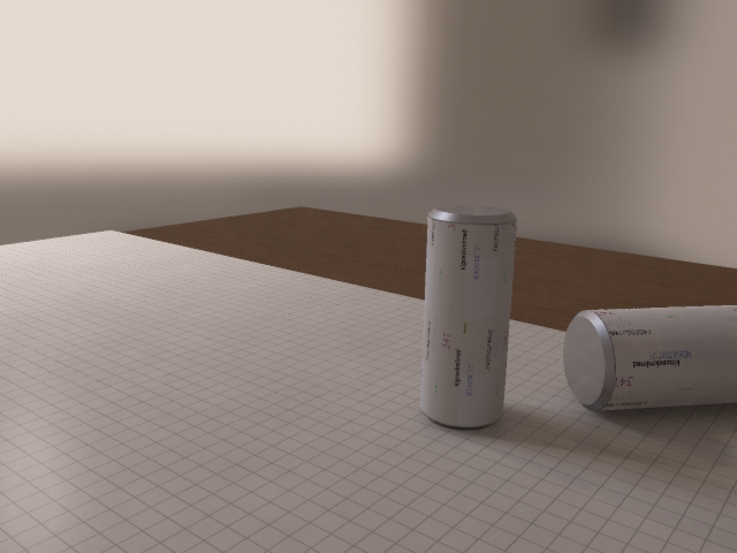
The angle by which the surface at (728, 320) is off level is 27 degrees.
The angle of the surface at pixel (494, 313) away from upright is 0 degrees.
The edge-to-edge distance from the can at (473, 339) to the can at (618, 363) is 5.5cm.
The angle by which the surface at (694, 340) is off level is 52 degrees.
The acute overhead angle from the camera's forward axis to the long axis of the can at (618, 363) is 80 degrees.
